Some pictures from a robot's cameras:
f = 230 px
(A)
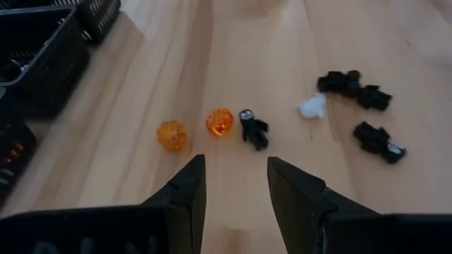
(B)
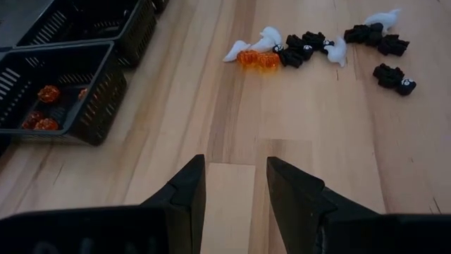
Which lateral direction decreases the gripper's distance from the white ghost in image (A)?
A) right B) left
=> A
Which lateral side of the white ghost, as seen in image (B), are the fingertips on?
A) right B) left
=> B
